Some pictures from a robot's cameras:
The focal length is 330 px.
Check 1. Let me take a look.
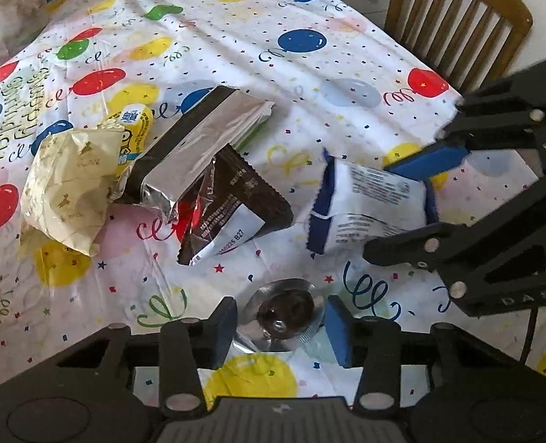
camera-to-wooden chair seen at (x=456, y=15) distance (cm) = 69.8
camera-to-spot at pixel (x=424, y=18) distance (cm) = 78.5
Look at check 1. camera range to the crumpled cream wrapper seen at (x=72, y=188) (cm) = 15.1
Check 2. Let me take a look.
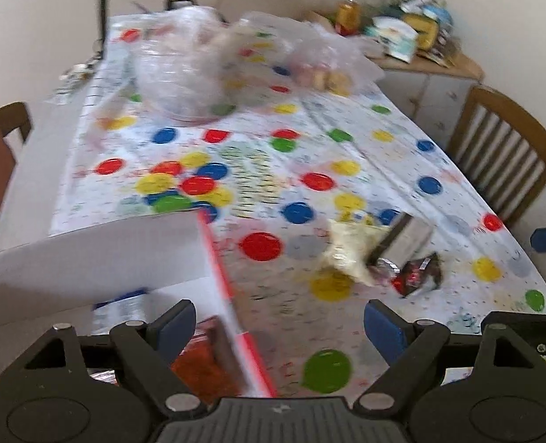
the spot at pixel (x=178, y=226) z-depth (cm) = 29.0
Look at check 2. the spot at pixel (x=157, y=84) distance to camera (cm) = 49.7
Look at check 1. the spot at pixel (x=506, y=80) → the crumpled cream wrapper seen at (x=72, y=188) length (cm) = 24.5
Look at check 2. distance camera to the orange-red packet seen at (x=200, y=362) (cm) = 24.3
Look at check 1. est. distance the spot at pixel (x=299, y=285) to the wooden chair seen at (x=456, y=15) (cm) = 95.7
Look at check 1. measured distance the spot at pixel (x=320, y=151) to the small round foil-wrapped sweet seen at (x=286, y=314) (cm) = 11.6
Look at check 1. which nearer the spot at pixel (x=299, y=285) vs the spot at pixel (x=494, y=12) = spot at pixel (x=299, y=285)
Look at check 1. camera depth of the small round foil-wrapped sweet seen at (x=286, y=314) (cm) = 15.8
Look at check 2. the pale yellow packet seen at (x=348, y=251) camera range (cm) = 34.3
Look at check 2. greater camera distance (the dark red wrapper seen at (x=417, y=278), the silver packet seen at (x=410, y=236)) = silver packet
